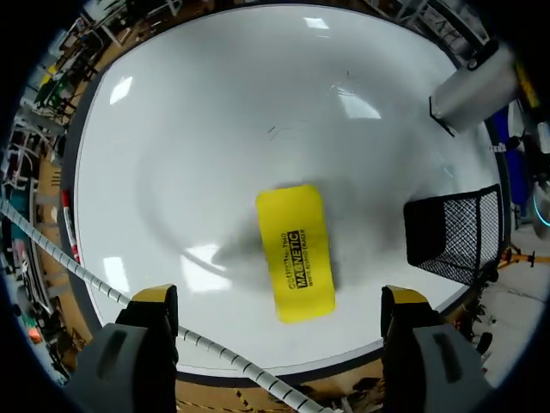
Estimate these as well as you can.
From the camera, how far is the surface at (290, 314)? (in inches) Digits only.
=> 5.3
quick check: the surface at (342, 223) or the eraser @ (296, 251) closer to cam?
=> eraser @ (296, 251)
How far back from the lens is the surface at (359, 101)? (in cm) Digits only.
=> 16.5
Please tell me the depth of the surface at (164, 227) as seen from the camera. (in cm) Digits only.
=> 15.7
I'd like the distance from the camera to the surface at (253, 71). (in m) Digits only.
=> 0.163
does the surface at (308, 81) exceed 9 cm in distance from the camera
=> yes
